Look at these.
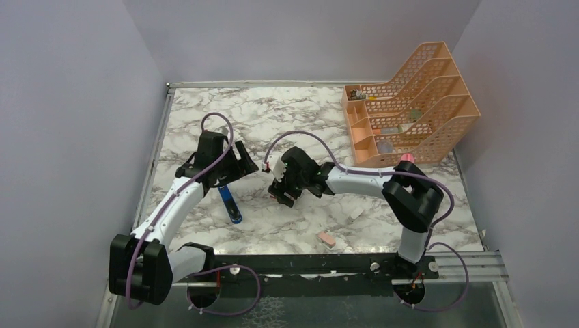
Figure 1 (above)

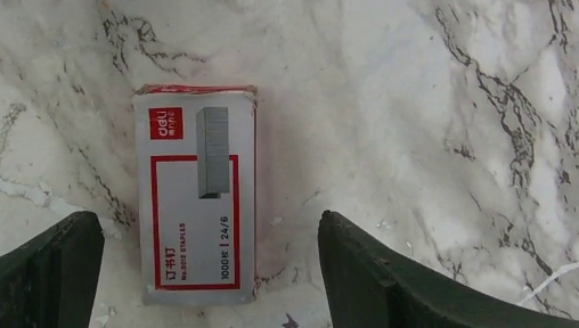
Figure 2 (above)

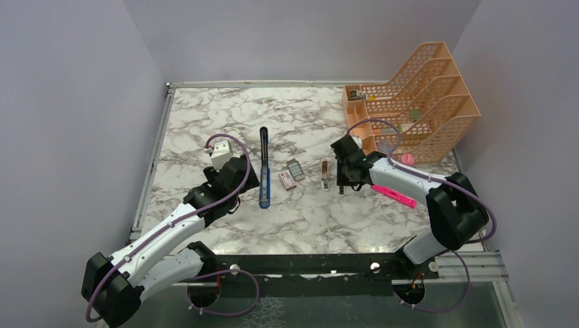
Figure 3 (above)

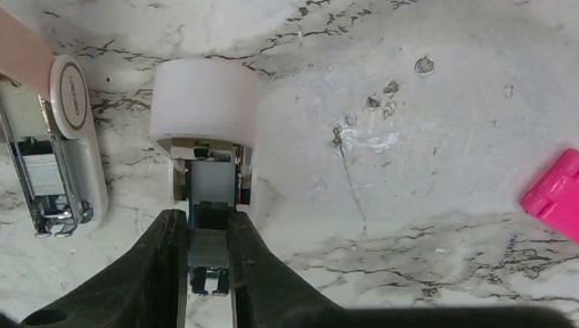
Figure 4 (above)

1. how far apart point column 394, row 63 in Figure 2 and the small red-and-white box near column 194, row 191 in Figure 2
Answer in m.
0.078
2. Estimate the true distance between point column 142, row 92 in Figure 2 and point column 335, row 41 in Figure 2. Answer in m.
0.064
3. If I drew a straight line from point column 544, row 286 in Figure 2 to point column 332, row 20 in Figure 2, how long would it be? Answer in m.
0.120
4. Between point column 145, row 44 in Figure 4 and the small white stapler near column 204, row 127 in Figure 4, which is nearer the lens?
small white stapler near column 204, row 127 in Figure 4
